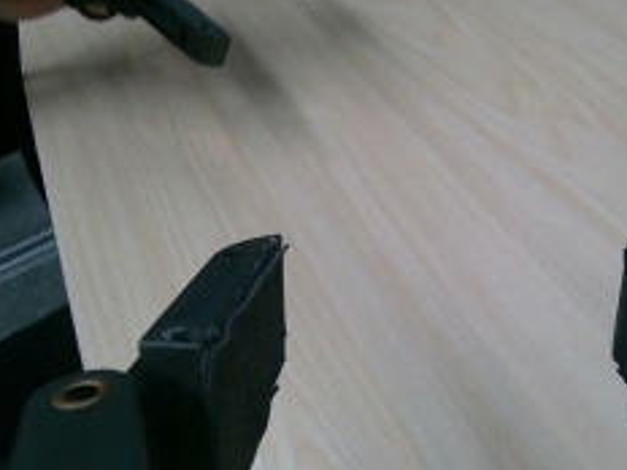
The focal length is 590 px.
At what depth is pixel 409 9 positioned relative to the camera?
376 mm

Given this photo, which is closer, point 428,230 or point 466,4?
point 428,230

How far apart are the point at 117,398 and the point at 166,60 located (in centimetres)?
37.4

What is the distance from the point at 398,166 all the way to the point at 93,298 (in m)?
0.158

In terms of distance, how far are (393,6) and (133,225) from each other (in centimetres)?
21.5

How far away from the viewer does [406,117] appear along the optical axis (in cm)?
31.3

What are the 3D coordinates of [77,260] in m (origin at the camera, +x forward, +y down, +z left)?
(0.309, 0.013, 0.115)

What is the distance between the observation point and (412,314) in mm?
239

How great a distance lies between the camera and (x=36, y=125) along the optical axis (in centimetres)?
39.6

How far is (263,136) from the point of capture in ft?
1.098

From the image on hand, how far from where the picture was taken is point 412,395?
0.218 meters

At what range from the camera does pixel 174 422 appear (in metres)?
0.074

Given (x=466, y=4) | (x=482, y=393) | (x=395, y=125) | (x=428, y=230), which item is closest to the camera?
(x=482, y=393)

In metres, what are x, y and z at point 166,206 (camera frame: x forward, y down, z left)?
(0.318, -0.015, 0.075)

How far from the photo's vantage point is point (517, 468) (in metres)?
0.191

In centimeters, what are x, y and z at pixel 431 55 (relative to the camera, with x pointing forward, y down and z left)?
(34.0, -10.6, -7.0)

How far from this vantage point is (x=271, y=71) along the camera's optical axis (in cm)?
37.2

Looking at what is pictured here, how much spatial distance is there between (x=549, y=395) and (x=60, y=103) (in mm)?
350

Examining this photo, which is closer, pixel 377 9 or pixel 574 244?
pixel 574 244

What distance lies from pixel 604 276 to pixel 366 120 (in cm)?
15.3

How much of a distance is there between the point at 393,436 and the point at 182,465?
0.150m

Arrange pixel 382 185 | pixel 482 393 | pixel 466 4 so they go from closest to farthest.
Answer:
pixel 482 393
pixel 382 185
pixel 466 4

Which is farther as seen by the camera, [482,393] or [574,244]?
[574,244]
